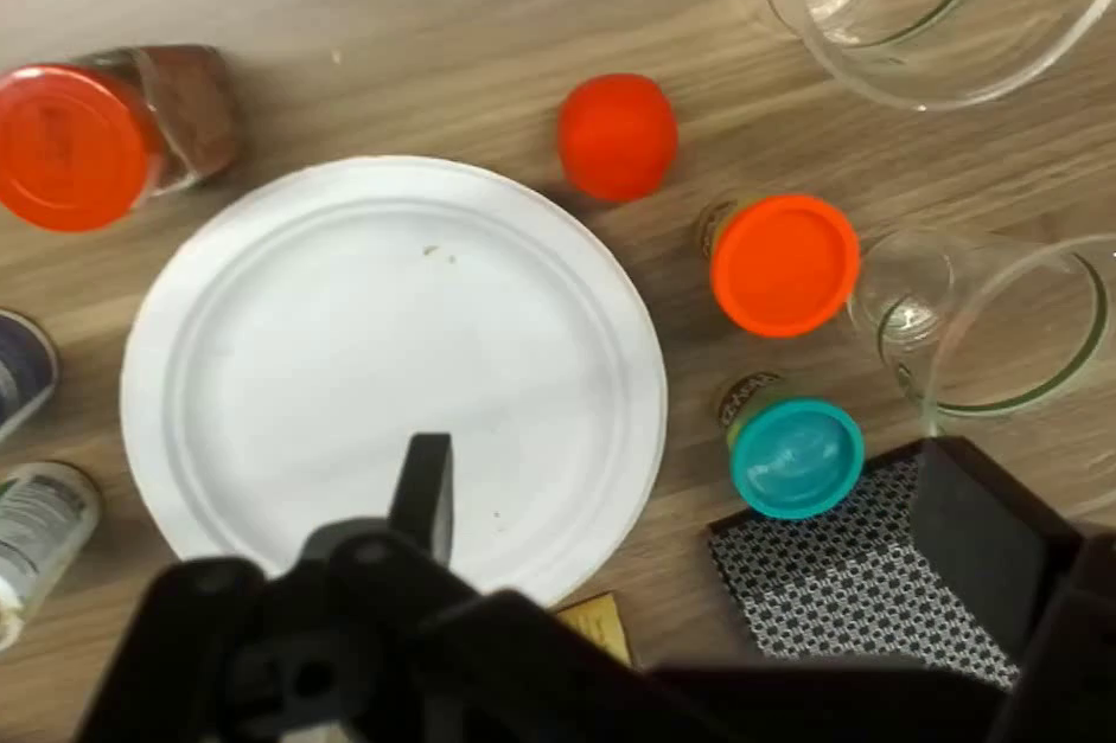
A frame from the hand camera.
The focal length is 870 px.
Is the red-orange ball more than 9 cm wide from edge to edge? (Y/N)
N
right or left: where does the white plate seen at column 390, row 302 have to go to get to the red-orange ball?
Right
Down or up: in the picture, where is the red-orange ball compared with the white plate seen at column 390, row 302?
Up
